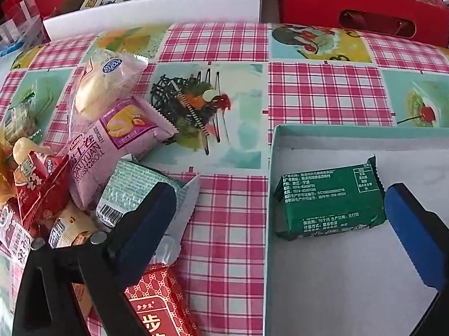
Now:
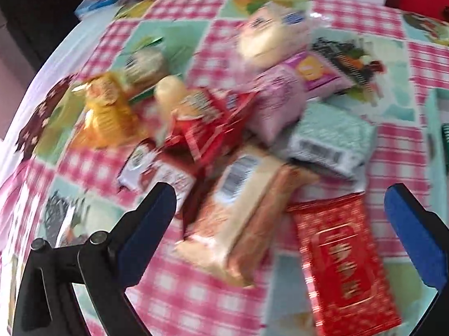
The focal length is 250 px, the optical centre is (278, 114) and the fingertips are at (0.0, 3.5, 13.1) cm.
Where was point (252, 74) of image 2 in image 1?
[82, 129]
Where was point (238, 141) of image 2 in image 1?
[60, 204]
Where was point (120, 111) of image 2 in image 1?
out of view
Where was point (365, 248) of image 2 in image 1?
[175, 322]
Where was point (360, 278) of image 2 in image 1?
out of view
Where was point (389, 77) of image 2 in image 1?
[235, 112]
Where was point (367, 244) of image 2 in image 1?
[176, 319]
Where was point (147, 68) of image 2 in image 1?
[17, 126]
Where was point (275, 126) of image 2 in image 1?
[87, 189]
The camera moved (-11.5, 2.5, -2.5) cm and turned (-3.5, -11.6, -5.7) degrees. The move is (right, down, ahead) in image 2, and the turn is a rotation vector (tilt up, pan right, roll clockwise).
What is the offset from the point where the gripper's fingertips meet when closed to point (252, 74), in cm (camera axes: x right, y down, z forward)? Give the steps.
Match in image 1: (82, 129)
Lens distortion: too large to triangulate
Estimated depth ≈ 23.5 cm
Right of the camera ≈ -2.5 cm
Down from the camera ≈ -3.9 cm
Offset = (right, down, depth) - fingertips = (-2.5, -3.9, 23.5) - (0.0, 3.5, 13.1) = (-2.5, -7.4, 10.4) cm
Would the fingertips close on that exact spot? no
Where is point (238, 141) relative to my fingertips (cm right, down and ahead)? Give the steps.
Match in image 1: (60, 204)
Lens distortion: too large to triangulate
Estimated depth ≈ 18.9 cm
Right of the camera = (x - centre x) × depth / focal length = (238 - 278) × 18.9 / 250 = -3.0 cm
Down from the camera = (y - centre y) × depth / focal length = (141 - 114) × 18.9 / 250 = 2.0 cm
Offset = (right, down, depth) - fingertips = (-3.0, 2.0, 18.9) - (0.0, 3.5, 13.1) = (-3.0, -1.5, 5.8) cm
Would the fingertips close on that exact spot? no
